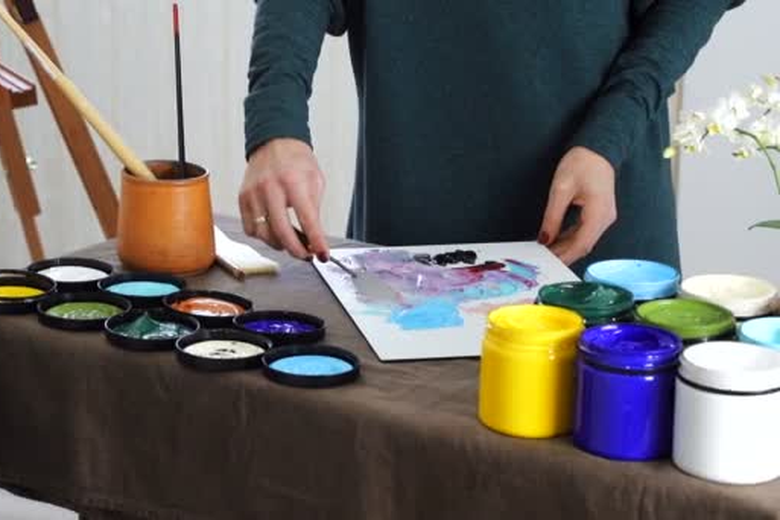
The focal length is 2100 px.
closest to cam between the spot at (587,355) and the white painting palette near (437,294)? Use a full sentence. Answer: In this photo, of the spot at (587,355) and the white painting palette near (437,294), the one closer to the camera is the spot at (587,355).
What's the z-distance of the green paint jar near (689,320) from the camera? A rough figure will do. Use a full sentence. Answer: Looking through the camera, the green paint jar near (689,320) is about 1.7 m away.
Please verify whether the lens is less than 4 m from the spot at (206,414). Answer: Yep.
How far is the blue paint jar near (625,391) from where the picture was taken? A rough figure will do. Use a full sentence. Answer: Looking through the camera, the blue paint jar near (625,391) is about 1.6 m away.
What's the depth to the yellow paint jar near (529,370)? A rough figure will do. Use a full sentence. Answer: The range from the camera to the yellow paint jar near (529,370) is 1.6 m.
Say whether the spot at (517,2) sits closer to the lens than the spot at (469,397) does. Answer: Nope.
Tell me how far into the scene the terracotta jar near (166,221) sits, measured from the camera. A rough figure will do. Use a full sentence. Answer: The terracotta jar near (166,221) appears at a camera distance of 2.0 m.
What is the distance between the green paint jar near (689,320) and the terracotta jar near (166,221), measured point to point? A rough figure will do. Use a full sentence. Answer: The terracotta jar near (166,221) lies at a distance from the green paint jar near (689,320) of about 0.6 m.
